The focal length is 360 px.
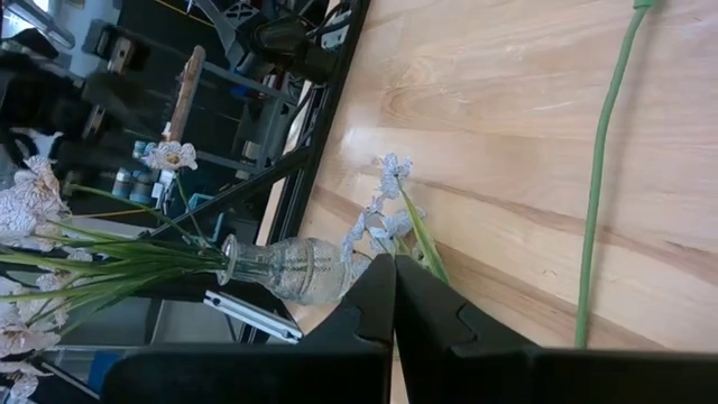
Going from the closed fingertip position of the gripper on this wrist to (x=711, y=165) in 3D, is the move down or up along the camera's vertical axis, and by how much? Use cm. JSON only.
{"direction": "up", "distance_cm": 3.6}

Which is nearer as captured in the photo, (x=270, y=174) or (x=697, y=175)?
(x=697, y=175)

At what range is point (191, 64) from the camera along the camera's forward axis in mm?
2189

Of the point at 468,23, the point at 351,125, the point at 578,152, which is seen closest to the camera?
the point at 578,152

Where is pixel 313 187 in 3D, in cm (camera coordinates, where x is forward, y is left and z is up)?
(54.6, 7.0, 2.2)

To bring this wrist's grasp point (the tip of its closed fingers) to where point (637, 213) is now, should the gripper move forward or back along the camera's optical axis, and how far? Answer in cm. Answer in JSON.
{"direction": "forward", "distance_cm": 7.7}

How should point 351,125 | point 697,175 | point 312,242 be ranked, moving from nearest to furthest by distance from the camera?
point 697,175 → point 312,242 → point 351,125

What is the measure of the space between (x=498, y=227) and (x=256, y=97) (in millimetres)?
3081

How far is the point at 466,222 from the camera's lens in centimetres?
28.3

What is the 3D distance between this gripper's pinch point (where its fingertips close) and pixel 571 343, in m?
0.152

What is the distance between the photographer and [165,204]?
235.2cm

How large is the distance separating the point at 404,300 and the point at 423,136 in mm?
286

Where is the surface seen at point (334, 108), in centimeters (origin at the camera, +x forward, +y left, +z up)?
(54.1, 3.7, 14.2)

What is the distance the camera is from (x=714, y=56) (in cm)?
17.5

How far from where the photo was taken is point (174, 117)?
2.253m

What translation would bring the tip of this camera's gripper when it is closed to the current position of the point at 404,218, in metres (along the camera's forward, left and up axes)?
(0.214, -0.029, 0.005)

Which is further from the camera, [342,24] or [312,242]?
[342,24]

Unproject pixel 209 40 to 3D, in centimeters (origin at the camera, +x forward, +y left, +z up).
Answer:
(351.4, 147.4, 158.5)

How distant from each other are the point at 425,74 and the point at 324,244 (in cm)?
20.7

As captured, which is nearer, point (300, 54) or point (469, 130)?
point (469, 130)

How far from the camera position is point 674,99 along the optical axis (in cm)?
18.4

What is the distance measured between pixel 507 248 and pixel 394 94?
23.8 cm

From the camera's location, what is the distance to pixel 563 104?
9.27 inches

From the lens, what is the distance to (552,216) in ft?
0.738

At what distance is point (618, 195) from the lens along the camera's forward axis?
0.642ft

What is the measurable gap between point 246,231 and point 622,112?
2.566m

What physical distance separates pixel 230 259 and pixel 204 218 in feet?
0.566
